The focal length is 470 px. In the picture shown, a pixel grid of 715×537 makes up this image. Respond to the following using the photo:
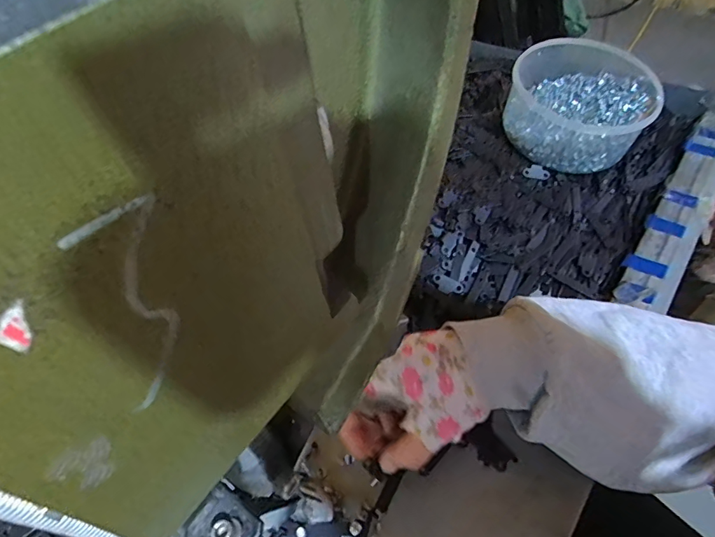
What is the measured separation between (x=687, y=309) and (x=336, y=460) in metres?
1.306

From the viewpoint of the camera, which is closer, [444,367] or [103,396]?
[103,396]

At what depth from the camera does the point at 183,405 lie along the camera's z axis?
11.2 cm

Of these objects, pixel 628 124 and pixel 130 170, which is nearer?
pixel 130 170

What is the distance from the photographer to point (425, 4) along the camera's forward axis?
139mm

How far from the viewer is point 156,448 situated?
4.36 inches

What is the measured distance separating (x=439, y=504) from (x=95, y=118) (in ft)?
1.122

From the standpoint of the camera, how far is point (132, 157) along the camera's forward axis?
0.250 feet

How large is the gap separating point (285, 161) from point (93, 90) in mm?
44

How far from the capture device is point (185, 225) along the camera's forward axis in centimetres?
9.1

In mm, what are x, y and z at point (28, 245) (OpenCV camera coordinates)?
(-48, -3, 69)

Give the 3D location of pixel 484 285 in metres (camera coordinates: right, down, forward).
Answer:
(0.118, 0.016, 0.440)

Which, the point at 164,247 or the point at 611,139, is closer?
the point at 164,247

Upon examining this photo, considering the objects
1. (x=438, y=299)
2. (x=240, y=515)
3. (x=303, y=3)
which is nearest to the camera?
(x=303, y=3)

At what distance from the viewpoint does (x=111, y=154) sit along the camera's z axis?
0.241 ft

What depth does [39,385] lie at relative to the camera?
0.079 m

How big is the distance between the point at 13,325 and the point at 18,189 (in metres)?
0.022

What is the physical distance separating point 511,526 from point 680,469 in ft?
0.384

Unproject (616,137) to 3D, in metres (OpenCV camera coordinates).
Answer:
(0.256, -0.129, 0.470)

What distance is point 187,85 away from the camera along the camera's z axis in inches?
3.10

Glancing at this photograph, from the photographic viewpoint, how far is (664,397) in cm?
29.9

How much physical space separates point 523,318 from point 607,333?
58mm

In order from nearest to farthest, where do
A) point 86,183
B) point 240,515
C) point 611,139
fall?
point 86,183 < point 240,515 < point 611,139
